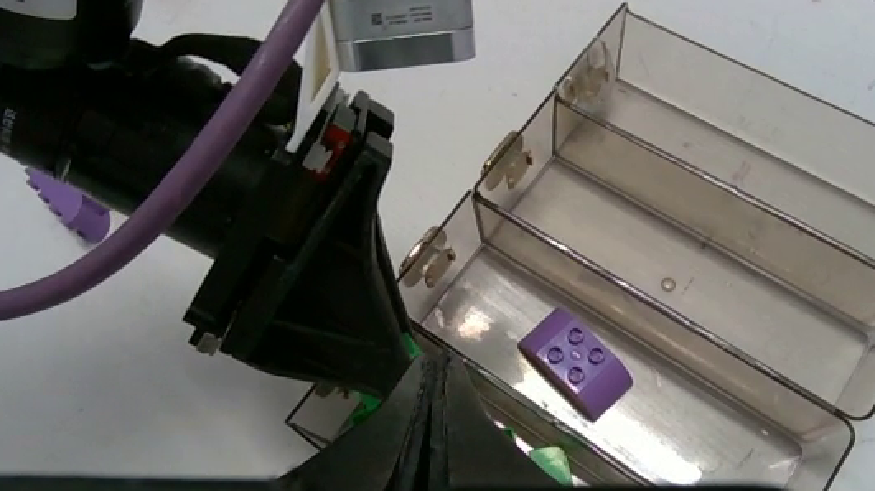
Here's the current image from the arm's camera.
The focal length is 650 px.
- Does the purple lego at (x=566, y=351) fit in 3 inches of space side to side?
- Yes
